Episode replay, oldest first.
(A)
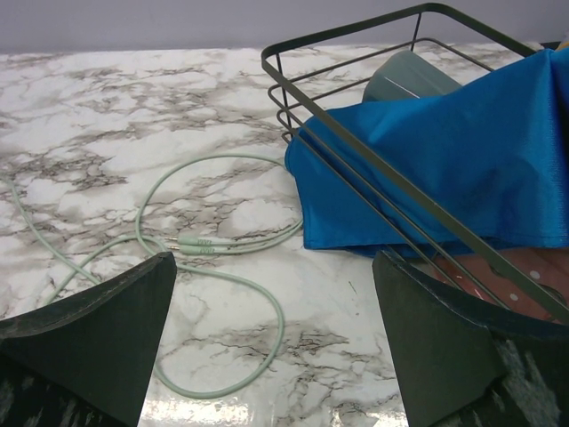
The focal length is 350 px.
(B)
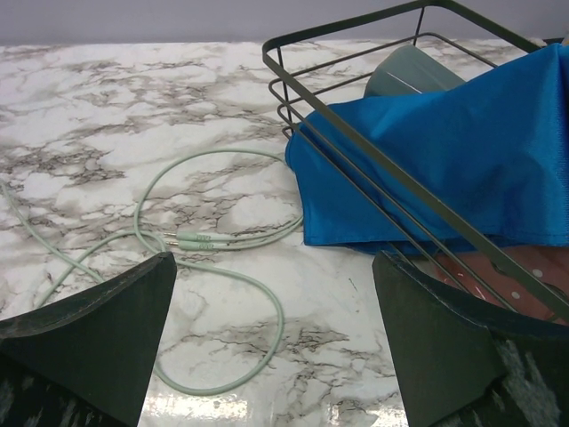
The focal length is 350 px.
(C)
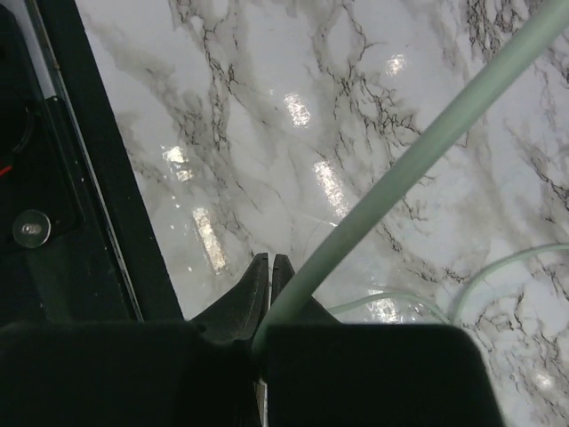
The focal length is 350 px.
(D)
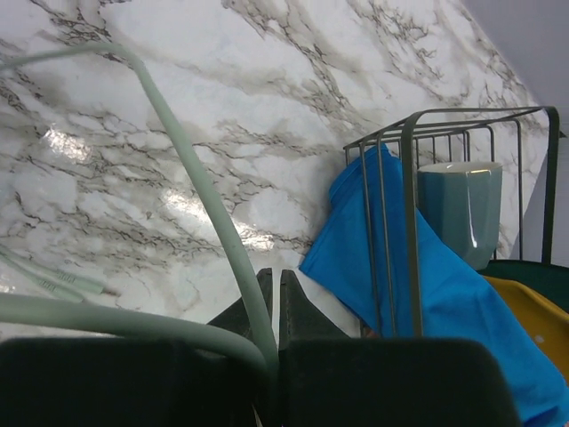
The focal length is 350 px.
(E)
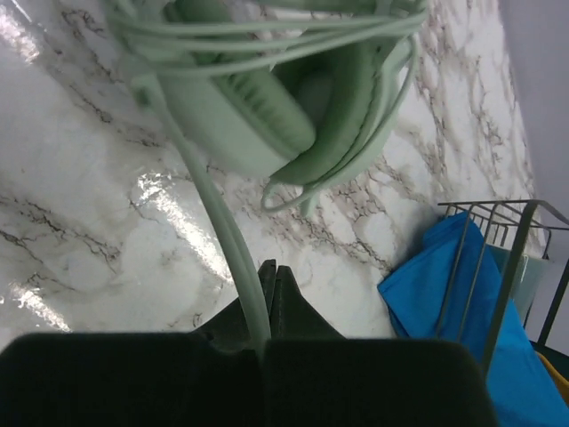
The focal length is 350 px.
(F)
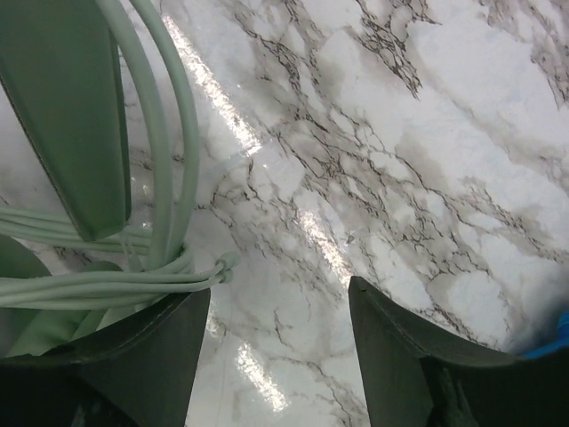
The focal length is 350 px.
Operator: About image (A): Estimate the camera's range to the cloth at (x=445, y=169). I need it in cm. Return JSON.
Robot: {"estimate_cm": 21.8}
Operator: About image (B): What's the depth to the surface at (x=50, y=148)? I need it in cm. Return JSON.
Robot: {"estimate_cm": 45.2}
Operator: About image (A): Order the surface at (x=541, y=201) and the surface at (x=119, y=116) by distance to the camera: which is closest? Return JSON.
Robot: {"estimate": "surface at (x=541, y=201)"}
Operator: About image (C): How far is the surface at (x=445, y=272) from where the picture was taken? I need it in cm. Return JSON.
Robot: {"estimate_cm": 26.2}
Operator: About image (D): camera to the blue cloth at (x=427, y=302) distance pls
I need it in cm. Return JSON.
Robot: {"estimate_cm": 28.6}
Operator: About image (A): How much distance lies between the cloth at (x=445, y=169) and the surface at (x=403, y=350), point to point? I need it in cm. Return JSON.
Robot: {"estimate_cm": 14.2}
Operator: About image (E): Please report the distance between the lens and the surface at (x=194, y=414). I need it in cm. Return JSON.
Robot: {"estimate_cm": 3.8}
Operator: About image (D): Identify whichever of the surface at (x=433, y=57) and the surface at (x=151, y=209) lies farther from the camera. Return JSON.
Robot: {"estimate": "surface at (x=433, y=57)"}
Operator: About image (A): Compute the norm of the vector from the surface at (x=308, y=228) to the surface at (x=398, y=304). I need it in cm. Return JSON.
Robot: {"estimate_cm": 22.4}
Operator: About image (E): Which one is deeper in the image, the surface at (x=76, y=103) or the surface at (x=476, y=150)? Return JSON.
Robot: {"estimate": "surface at (x=476, y=150)"}
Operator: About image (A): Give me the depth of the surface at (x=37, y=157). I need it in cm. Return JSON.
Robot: {"estimate_cm": 45.6}
